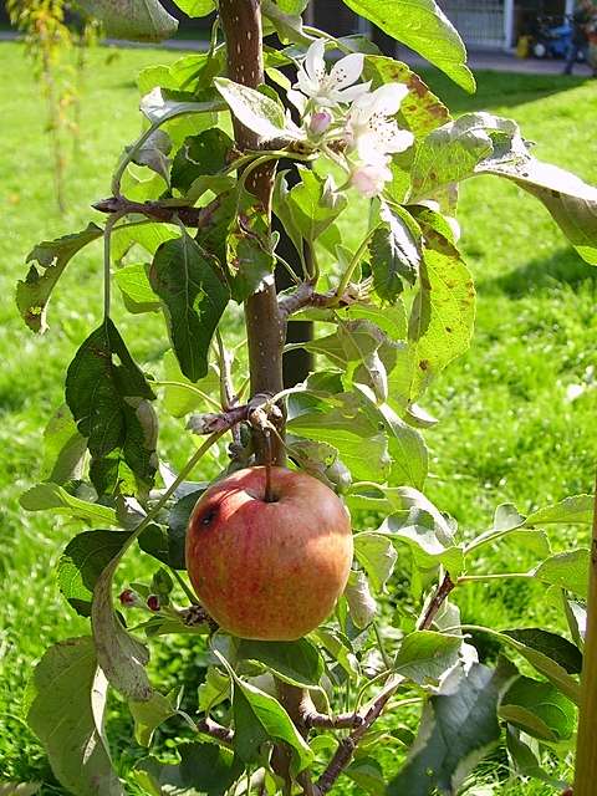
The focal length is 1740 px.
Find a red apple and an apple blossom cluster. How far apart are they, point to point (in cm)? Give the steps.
Red apple: at (269, 554), depth ≈ 74.8 cm
Apple blossom cluster: at (352, 120), depth ≈ 74.6 cm
Gap across the image ≈ 19.0 cm
Depth gap = 74.8 - 74.6 = 0.2 cm
Straight-line distance = √(gap across the image² + depth gap²) = √(19.0² + 0.2²) = 19.0 cm
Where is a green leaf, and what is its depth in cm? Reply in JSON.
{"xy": [112, 404], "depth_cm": 78.5}
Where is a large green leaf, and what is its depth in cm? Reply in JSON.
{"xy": [439, 311], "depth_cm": 81.3}
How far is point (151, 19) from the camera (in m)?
0.751
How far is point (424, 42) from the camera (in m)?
0.803
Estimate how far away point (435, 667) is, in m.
0.838
